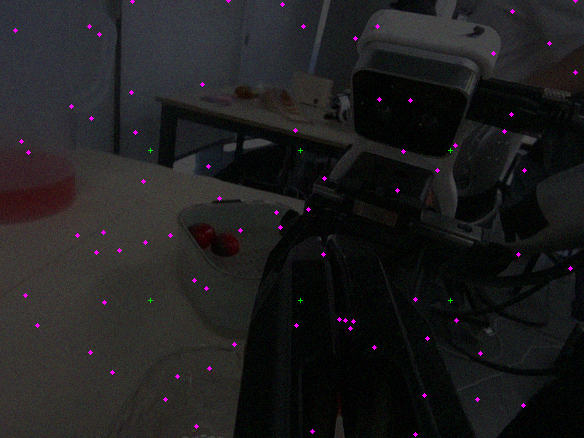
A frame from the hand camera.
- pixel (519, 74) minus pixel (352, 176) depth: 31 inches.
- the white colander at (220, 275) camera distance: 12 inches.
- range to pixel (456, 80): 4 inches.
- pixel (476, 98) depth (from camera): 5 inches.
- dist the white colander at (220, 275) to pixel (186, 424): 4 inches.
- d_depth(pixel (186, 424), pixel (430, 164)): 4 inches.
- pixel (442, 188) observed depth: 6 inches.
